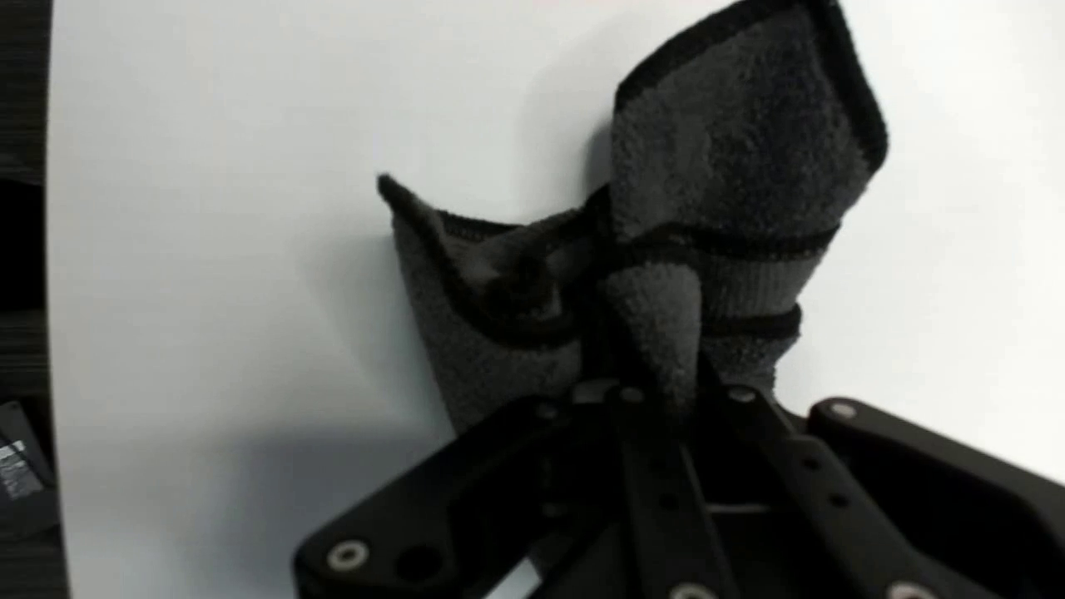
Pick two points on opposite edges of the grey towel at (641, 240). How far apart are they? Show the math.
Physical size ≈ 11.3 cm
Endpoints: (419, 325), (886, 147)
Apparent size = √((886 - 419)² + (325 - 147)²) = 500 px
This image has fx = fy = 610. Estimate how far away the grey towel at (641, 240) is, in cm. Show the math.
Depth = focal length · physical size / apparent size = 610 · 11.3 / 500 = 13.8 cm
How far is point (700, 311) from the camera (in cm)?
15.4
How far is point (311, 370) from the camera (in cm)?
18.2
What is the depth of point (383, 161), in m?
0.180
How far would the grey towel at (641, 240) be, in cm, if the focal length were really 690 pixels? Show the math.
Depth = focal length · physical size / apparent size = 690 · 11.3 / 500 = 15.6 cm
